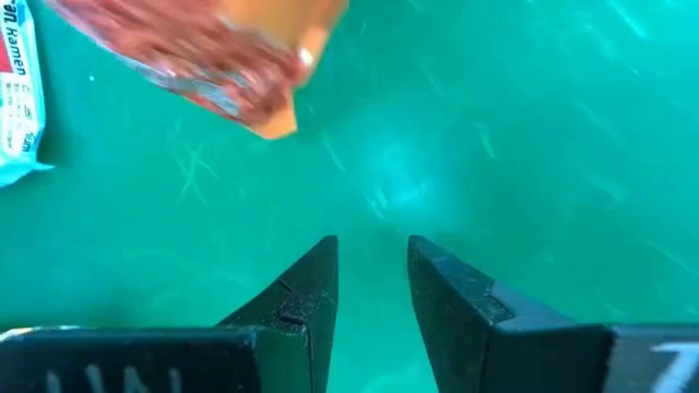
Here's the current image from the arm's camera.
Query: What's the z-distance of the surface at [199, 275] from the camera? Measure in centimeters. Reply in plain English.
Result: The depth of the surface at [199, 275] is 17.1 centimeters.
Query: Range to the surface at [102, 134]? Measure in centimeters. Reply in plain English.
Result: The distance from the camera to the surface at [102, 134] is 19.4 centimeters.
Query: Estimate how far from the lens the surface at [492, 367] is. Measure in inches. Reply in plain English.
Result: The surface at [492, 367] is at a depth of 2.4 inches.
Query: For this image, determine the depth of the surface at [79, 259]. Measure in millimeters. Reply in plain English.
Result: Seen from the camera, the surface at [79, 259] lies at a depth of 199 millimeters.
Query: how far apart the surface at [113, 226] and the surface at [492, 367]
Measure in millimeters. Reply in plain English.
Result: The segment joining the surface at [113, 226] and the surface at [492, 367] has a length of 199 millimeters.
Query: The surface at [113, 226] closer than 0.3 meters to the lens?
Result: Yes.
